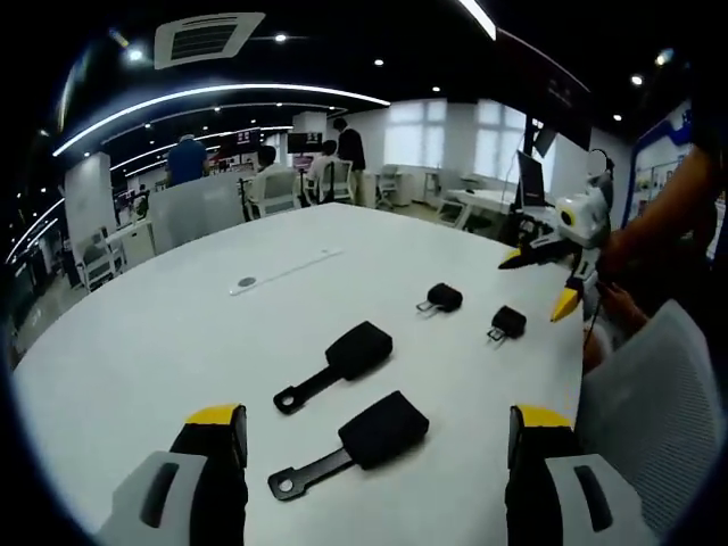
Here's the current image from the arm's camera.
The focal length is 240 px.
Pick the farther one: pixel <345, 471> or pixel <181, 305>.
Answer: pixel <181, 305>
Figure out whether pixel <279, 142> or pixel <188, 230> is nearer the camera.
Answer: pixel <188, 230>
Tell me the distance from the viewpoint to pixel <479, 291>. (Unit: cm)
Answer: 44
